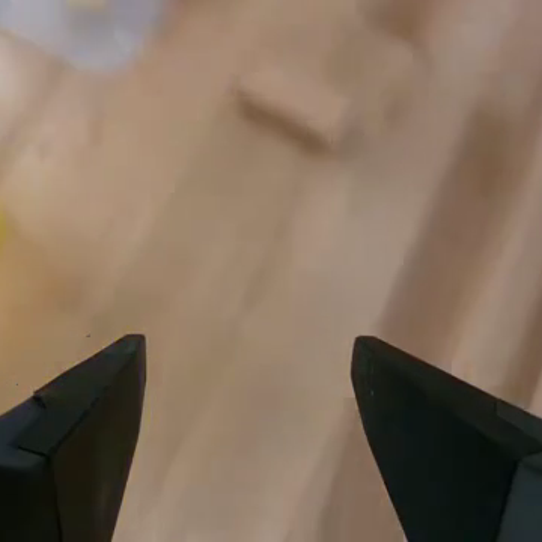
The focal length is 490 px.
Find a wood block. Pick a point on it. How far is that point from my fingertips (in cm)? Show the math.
Where the fingertips would meet: pixel (259, 360), depth ≈ 11.0 cm
Wood block: pixel (295, 100), depth ≈ 28.1 cm
Ahead = object depth - fingertip depth = 28.1 - 11.0 = 17.1 cm
Right of the fingertips ≈ 3.7 cm
Down from the fingertips ≈ -12.0 cm
Distance = sqrt(ahead^2 + right^2 + down^2) = sqrt(17.1^2 + 3.7^2 + (-12.0)^2) = 21.2 cm
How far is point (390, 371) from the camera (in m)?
0.089
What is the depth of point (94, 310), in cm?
25.7
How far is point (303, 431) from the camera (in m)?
0.245
